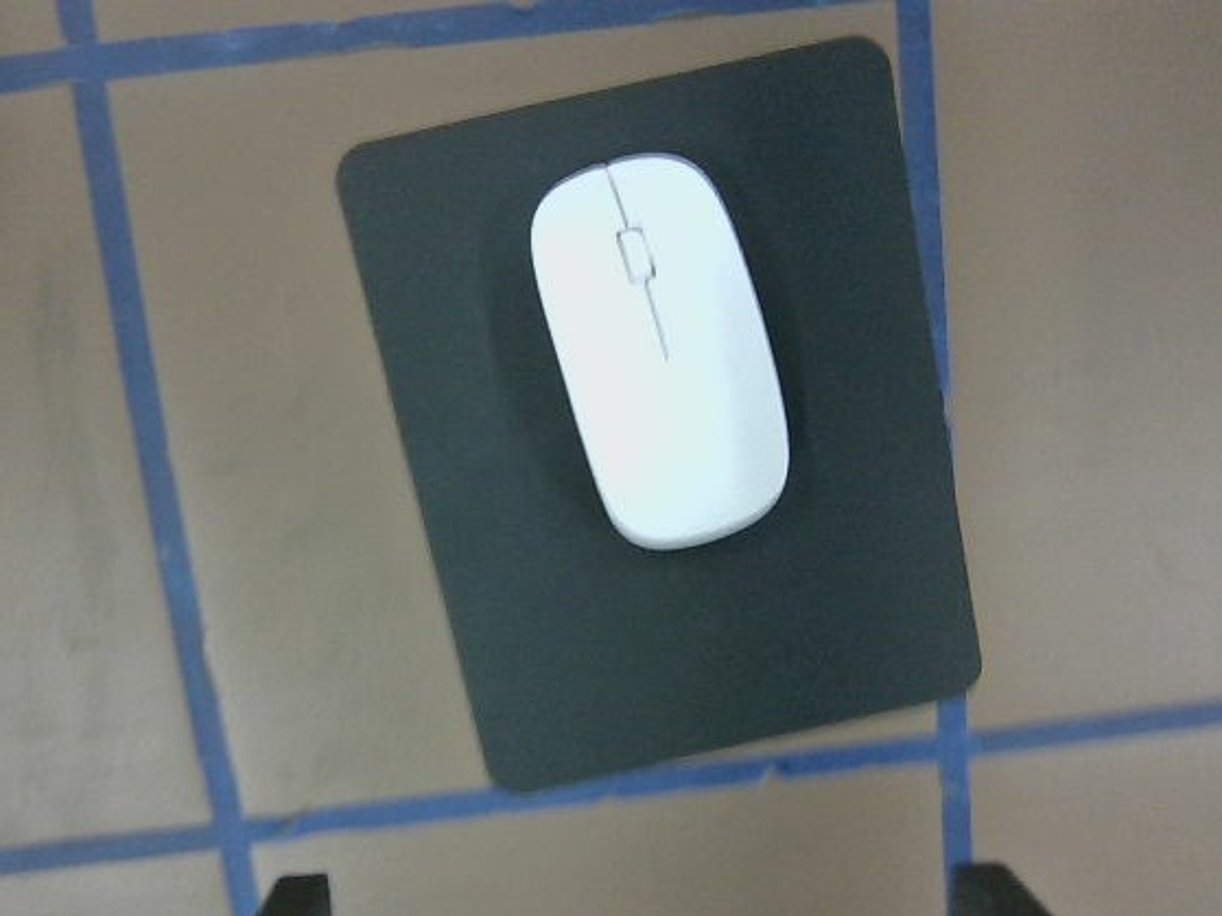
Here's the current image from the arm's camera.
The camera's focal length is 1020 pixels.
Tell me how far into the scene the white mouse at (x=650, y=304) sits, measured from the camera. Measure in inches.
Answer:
approximately 11.4 in
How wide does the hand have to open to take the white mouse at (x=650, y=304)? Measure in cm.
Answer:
approximately 5.8 cm
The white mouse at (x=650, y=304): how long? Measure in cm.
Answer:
approximately 11.2 cm
